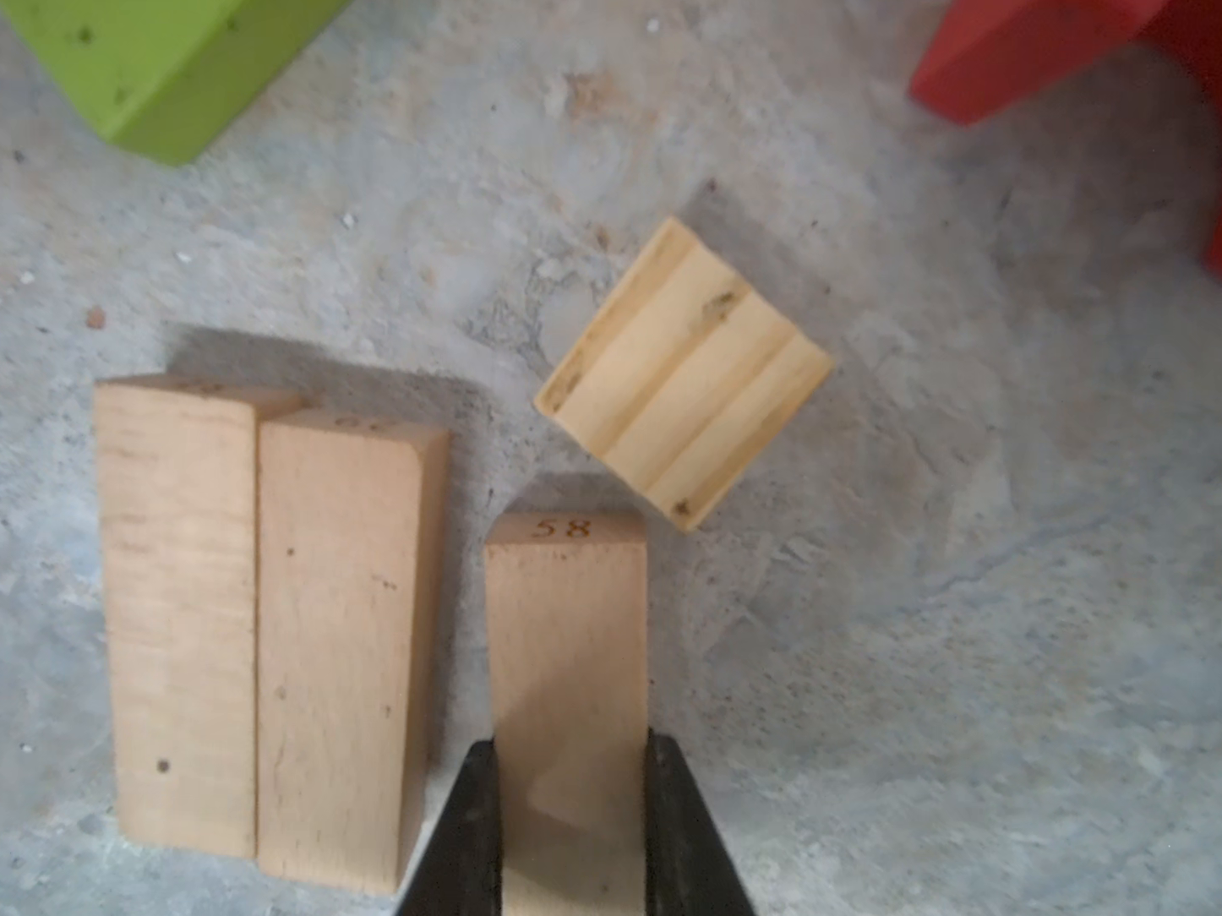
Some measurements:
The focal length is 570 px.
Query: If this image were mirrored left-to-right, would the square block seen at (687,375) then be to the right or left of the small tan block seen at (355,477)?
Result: Left
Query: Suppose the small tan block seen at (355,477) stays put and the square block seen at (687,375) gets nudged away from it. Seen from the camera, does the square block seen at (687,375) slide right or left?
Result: Right
